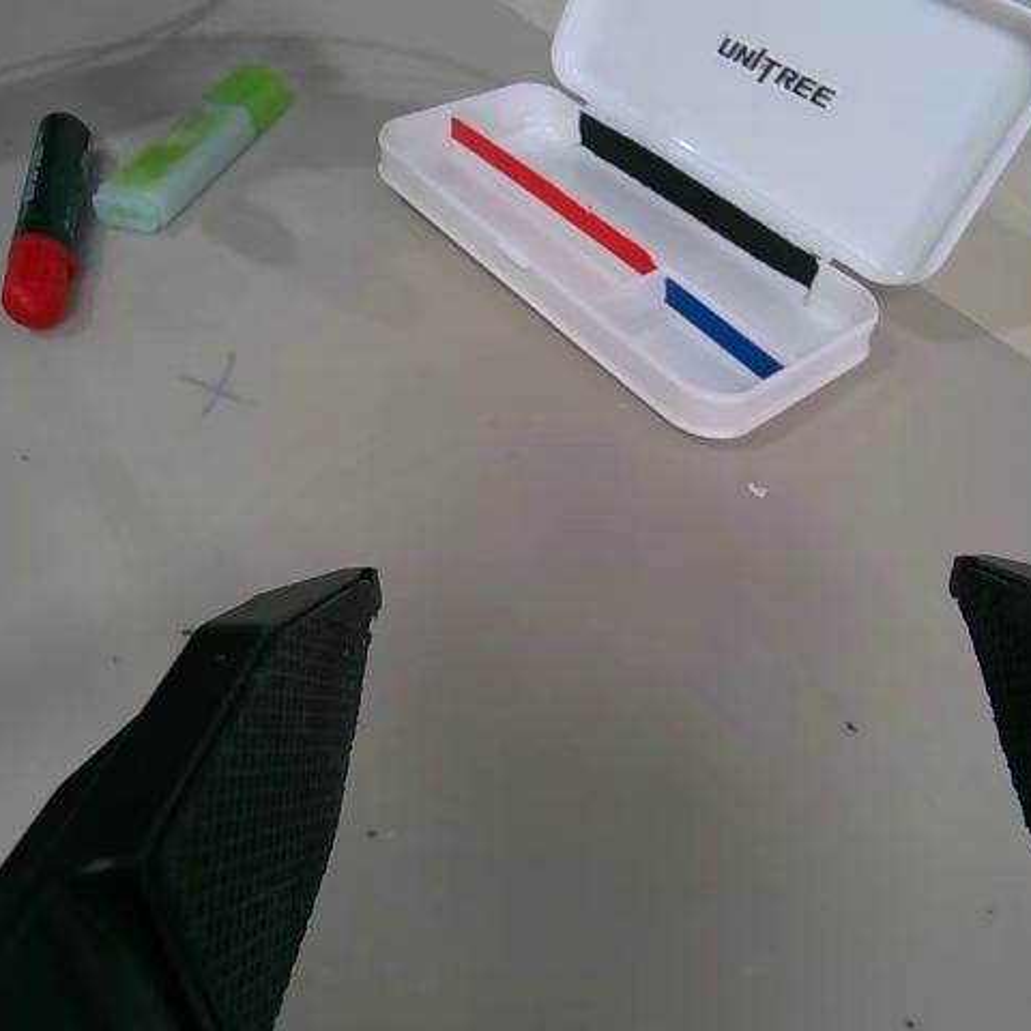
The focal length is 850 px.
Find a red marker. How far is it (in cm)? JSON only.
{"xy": [44, 263], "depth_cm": 26.2}
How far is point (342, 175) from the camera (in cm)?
33.9
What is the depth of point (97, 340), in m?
0.267
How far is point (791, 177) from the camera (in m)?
0.297
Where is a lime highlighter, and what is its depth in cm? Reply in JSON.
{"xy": [153, 187], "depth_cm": 29.9}
